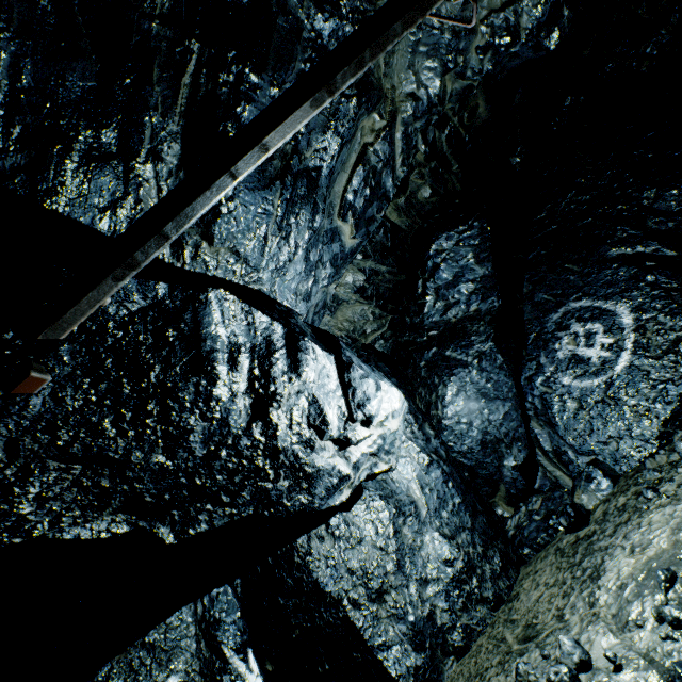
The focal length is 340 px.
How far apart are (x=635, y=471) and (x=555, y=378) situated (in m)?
2.11

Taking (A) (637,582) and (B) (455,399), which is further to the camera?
(B) (455,399)

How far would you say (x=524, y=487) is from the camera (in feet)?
24.1

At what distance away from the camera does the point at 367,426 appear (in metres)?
4.36

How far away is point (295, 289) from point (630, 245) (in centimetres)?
654

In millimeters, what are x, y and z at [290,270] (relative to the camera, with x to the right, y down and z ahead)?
(-706, -989, 4758)

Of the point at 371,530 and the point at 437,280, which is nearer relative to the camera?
the point at 371,530

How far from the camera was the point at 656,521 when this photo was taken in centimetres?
423

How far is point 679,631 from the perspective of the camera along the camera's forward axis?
299 centimetres

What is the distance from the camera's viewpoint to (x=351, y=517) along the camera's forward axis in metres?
5.90

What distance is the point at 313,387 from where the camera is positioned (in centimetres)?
369

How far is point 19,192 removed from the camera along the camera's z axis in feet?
7.84

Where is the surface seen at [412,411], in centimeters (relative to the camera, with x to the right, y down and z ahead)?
(160, 158, 759)

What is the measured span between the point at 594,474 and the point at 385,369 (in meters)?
4.38

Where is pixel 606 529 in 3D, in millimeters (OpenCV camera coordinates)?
(3892, 2754, 4992)

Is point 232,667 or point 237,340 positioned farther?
point 232,667

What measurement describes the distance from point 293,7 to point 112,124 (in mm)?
2155

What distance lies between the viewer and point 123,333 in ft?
7.31

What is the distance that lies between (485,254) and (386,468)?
18.1 ft

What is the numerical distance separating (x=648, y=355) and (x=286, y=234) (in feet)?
21.3

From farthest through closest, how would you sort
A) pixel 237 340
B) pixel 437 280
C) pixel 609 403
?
pixel 437 280
pixel 609 403
pixel 237 340

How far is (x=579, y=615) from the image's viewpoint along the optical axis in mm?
4094

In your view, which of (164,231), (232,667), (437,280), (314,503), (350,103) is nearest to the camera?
(164,231)
